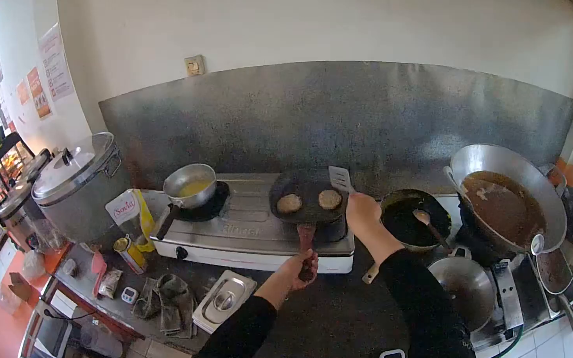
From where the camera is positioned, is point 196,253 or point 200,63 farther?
point 200,63

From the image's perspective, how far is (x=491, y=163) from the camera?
0.71m

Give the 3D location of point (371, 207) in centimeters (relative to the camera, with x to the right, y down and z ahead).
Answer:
(18.3, 6.3, 49.4)

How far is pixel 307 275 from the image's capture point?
50.6 centimetres

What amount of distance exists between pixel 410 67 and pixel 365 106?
243mm

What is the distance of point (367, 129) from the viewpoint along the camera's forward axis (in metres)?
0.94

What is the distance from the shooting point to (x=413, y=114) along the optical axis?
85.7cm

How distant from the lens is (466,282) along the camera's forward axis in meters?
0.53

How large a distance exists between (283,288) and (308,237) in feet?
0.61

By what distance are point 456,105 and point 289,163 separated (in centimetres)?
79.1

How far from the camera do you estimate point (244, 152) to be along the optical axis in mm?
1074

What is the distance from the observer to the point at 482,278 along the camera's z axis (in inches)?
20.12

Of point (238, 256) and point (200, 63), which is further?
point (200, 63)

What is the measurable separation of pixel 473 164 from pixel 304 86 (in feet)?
2.38

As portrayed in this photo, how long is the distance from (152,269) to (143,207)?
0.769 feet

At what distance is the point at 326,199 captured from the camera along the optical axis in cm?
75.4

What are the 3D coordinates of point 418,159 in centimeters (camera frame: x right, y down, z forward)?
(60.1, -8.6, 97.9)

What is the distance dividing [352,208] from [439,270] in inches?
15.58

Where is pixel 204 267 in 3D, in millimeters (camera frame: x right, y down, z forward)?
(-277, 300, 744)

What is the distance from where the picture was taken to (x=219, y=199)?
2.846 feet
